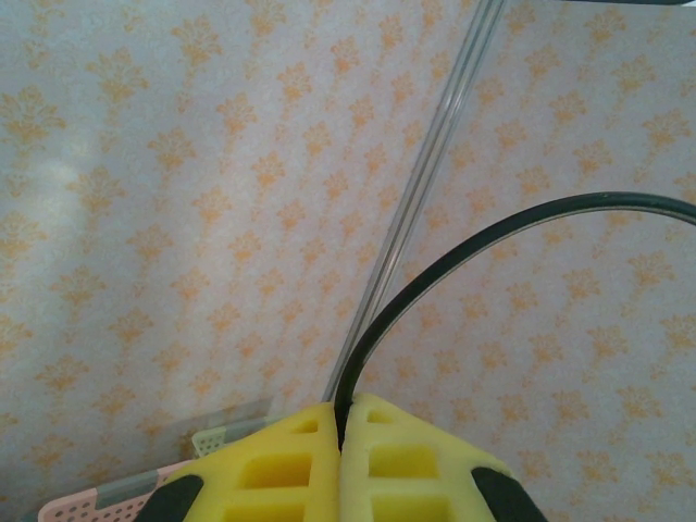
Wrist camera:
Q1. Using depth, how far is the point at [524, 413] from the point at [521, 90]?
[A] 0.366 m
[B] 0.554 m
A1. B

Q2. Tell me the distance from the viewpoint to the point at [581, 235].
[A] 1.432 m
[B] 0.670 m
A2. B

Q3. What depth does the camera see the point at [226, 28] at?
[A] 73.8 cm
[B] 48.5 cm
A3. B

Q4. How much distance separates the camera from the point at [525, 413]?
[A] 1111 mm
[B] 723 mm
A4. B

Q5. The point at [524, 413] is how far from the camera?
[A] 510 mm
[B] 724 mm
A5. B

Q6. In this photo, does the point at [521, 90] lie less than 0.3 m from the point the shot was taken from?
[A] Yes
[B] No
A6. B

